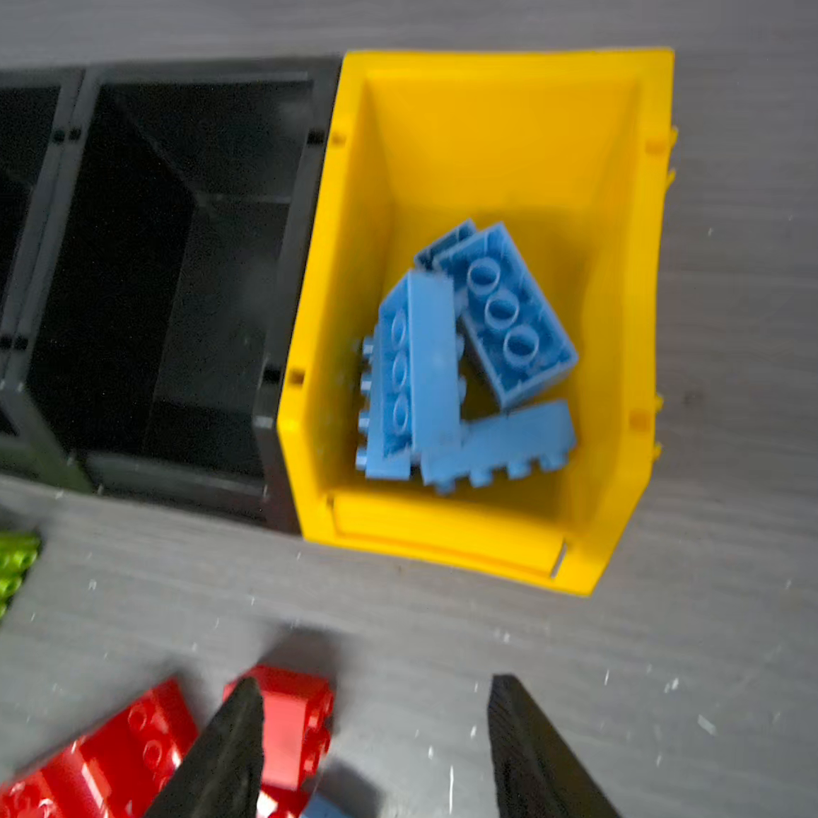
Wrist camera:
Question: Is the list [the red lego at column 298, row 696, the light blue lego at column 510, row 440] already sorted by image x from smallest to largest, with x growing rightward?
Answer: yes

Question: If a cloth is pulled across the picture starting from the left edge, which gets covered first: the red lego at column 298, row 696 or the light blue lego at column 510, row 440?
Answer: the red lego

